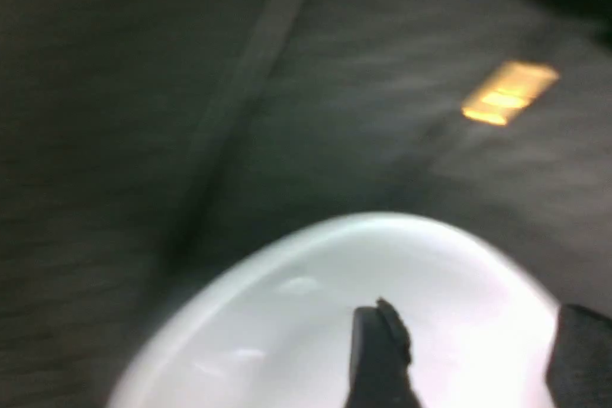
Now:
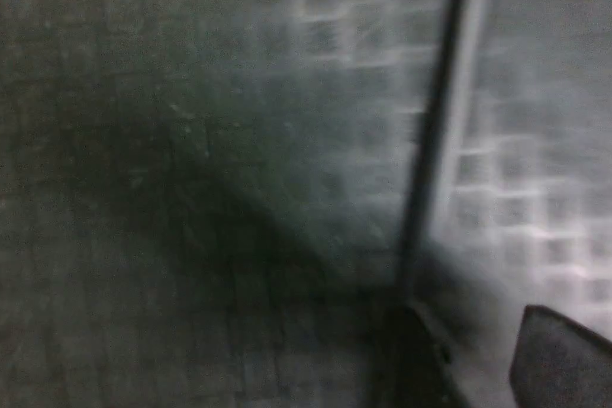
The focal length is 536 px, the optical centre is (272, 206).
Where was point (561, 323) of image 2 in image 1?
on the gripper
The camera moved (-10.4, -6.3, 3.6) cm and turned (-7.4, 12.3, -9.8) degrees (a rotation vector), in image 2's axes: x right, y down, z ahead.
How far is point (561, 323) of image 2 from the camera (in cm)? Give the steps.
In image 1: it moves with the camera, so can't triangulate
Depth ≈ 9.9 cm
